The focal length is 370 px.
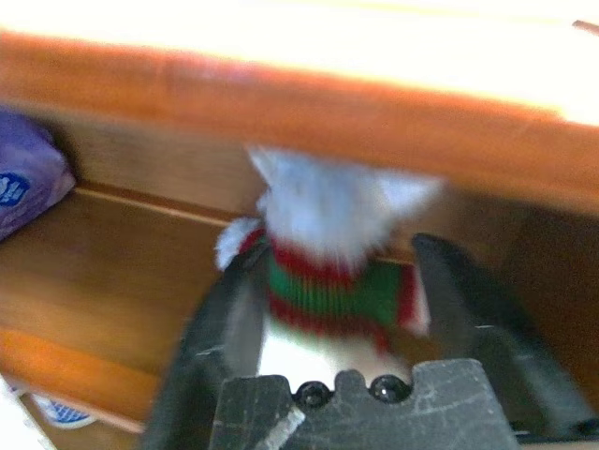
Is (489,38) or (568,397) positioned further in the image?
(489,38)

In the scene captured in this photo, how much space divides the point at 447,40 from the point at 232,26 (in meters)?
0.05

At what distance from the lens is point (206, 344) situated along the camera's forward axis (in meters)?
0.07

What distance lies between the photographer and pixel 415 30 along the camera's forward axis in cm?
8.3

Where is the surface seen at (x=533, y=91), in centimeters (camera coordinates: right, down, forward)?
(3.7, -2.1, 5.7)

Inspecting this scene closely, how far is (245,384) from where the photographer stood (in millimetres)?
64

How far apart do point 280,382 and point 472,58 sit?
7.1cm

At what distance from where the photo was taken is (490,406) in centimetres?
5.7

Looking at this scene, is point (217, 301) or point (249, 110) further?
point (217, 301)

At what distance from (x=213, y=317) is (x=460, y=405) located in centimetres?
5.1

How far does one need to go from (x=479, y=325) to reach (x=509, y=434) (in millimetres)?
23

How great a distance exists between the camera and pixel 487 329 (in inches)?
2.92

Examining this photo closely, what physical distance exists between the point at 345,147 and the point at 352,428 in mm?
44

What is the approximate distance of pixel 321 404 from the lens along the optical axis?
0.06 metres

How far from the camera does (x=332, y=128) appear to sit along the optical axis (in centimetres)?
5.7

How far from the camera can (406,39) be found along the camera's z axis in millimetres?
75

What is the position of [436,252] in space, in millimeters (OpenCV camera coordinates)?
(40, 8, 103)

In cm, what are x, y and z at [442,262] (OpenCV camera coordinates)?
(3.9, 1.0, 9.7)

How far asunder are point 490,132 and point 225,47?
4.4cm

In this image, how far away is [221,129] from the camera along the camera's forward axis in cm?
6.2
